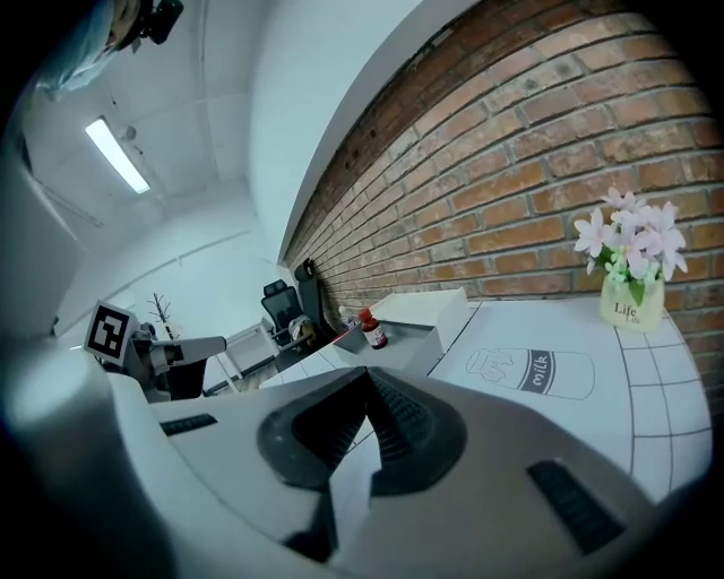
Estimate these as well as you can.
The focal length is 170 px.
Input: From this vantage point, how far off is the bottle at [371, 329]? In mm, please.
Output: 402 millimeters
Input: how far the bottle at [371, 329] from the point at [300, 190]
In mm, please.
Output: 799 millimeters
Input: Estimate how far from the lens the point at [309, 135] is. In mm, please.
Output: 514 millimeters
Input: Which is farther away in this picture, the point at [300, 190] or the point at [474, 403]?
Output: The point at [300, 190]
